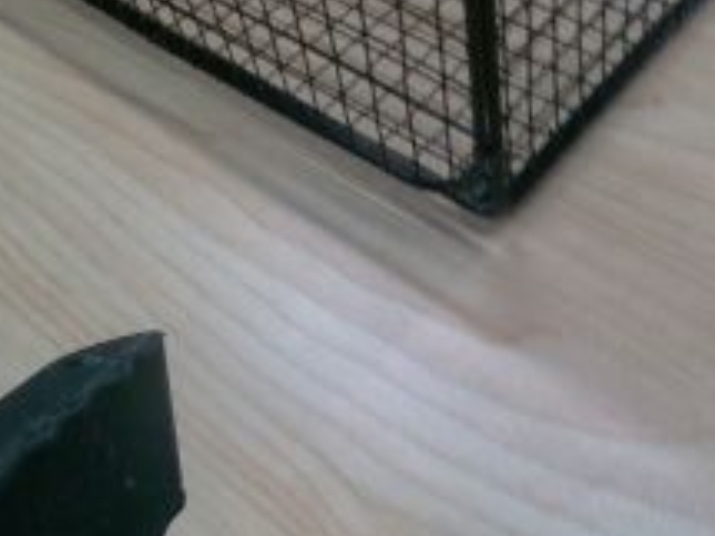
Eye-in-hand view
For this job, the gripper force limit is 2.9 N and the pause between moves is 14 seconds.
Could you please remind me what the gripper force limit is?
The gripper force limit is 2.9 N.
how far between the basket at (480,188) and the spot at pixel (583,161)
3.9 cm.
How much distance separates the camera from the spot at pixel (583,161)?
22.5 cm.
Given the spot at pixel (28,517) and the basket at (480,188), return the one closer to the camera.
The spot at pixel (28,517).
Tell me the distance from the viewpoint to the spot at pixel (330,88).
25.9 cm.
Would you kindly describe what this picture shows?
A slightly blurry close view shows the corner of a black wire mesh container on a light wood-grain surface, with a dark gripper tip at the lower left.
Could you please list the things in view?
A black wire mesh container, a dark gripper tip and a light wood-grain surface are in view.
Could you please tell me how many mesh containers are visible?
Just one.
